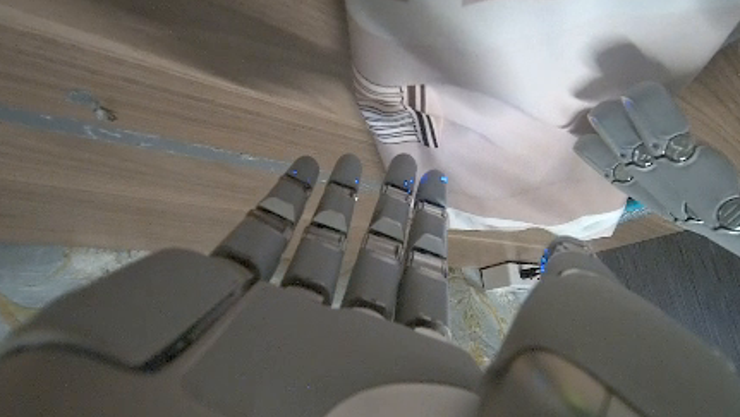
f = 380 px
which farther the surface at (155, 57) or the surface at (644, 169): the surface at (155, 57)
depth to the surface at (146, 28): 6.8 inches
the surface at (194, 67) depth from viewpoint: 7.7 inches
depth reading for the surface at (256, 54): 7.4 inches
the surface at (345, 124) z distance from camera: 9.8 inches
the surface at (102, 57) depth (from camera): 7.3 inches
